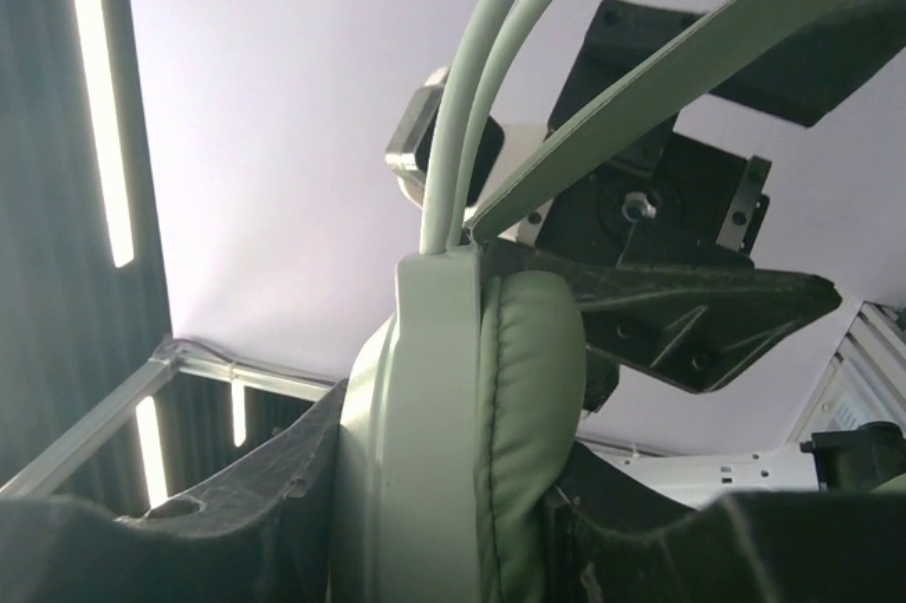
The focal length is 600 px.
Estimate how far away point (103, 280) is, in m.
2.715
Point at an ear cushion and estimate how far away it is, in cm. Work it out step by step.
Pixel: (530, 331)
Endpoints: (477, 458), (566, 462)
Size in the image = sqrt((566 - 477)^2 + (462 - 458)^2) = 89 px
Physical size ≈ 1.4 cm
Distance = focal length * physical size / size in the image = 600 * 1.4 / 89 = 9.4 cm
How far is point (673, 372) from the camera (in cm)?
22.7
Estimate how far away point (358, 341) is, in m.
0.866
